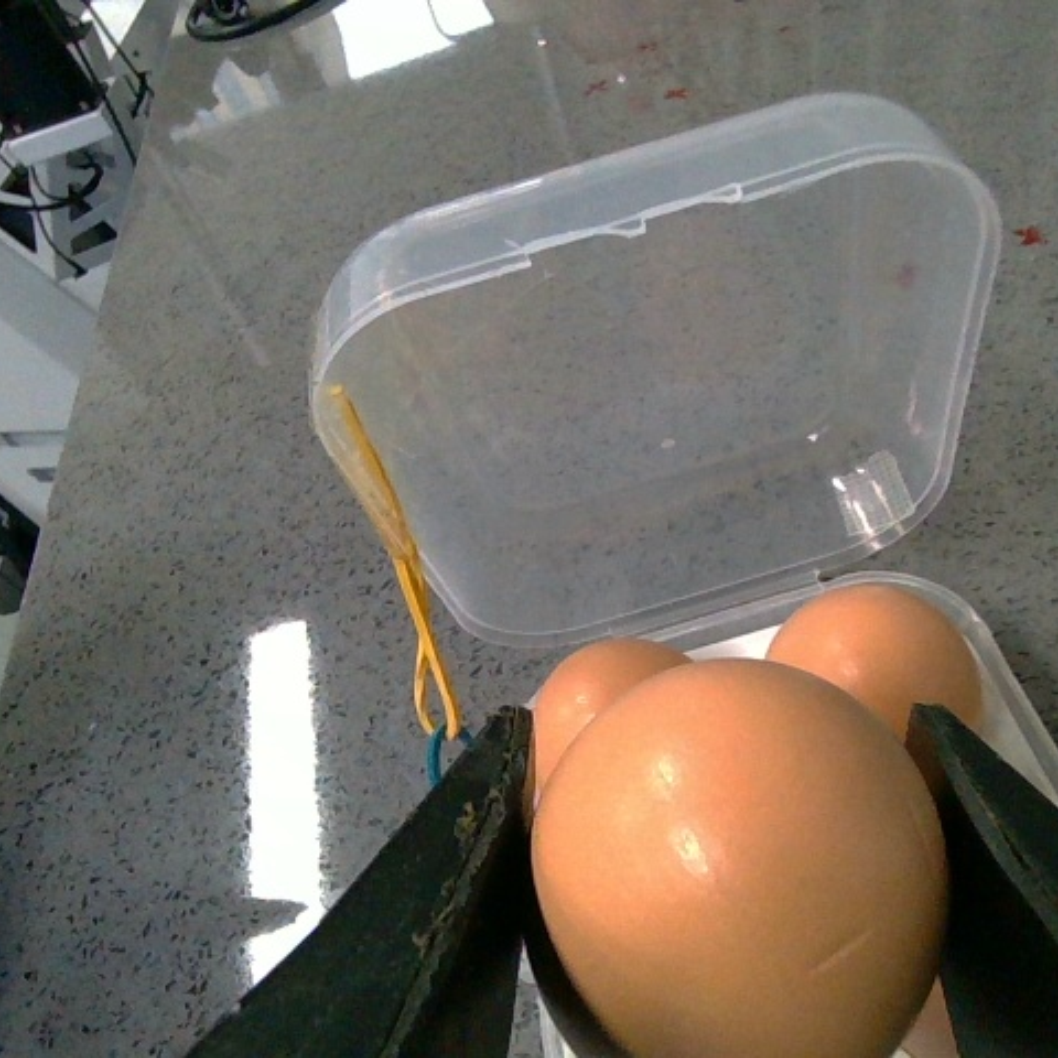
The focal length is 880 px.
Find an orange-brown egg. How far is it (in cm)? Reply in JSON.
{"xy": [739, 858], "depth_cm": 6.9}
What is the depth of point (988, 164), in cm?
35.6
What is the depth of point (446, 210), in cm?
11.8
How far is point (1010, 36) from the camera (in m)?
0.429
